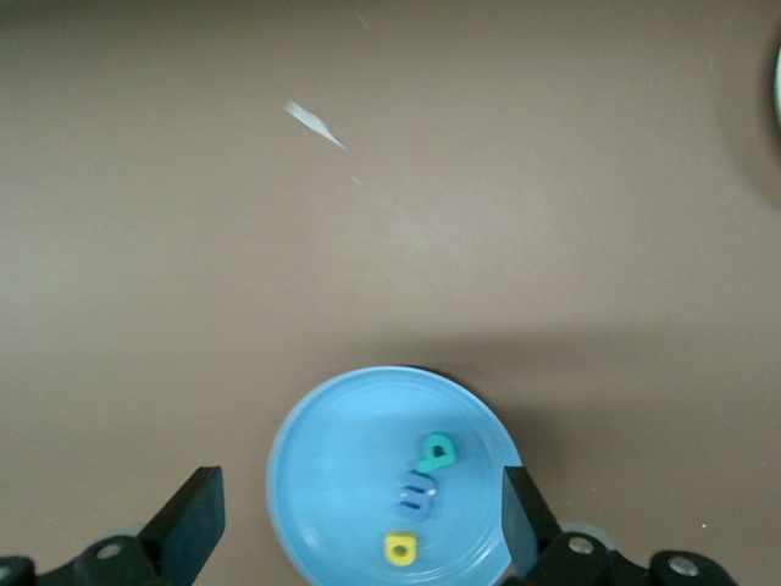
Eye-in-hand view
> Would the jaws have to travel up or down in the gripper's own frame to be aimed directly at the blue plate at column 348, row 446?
Down
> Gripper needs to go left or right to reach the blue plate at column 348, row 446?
Left
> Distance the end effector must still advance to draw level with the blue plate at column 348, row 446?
About 8.2in
